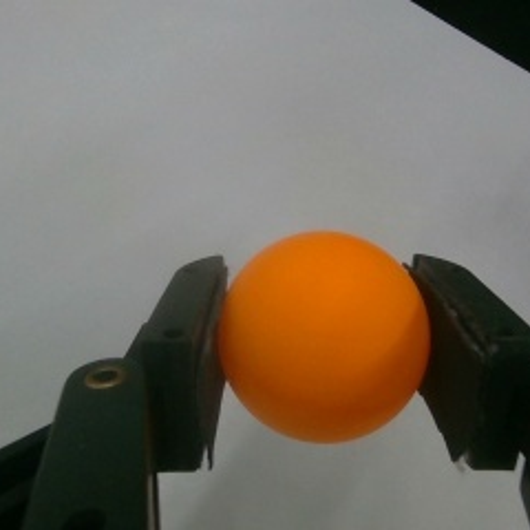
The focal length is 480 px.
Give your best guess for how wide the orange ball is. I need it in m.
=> About 0.033 m, judging by the image.
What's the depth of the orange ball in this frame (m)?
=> The depth is 0.067 m.
